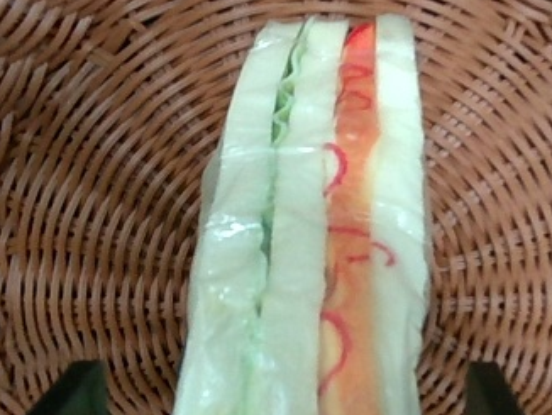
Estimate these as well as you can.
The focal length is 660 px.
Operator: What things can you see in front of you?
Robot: I can see a wrapped sandwich in a woven basket, with dark gripper tips at the bottom edge.
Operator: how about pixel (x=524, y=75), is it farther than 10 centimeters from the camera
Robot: yes
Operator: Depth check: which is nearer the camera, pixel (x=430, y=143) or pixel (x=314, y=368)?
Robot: pixel (x=314, y=368)
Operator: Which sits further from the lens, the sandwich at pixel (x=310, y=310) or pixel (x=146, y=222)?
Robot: The more distant is pixel (x=146, y=222).
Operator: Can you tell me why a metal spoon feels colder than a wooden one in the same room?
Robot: Metal conducts heat away from your hand faster than wood does.
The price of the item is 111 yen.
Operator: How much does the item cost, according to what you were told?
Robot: 111 yen
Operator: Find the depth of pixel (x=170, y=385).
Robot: It's 23.2 centimeters away.
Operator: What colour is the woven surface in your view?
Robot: Reddish-brown
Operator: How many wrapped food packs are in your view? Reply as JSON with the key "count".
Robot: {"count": 1}
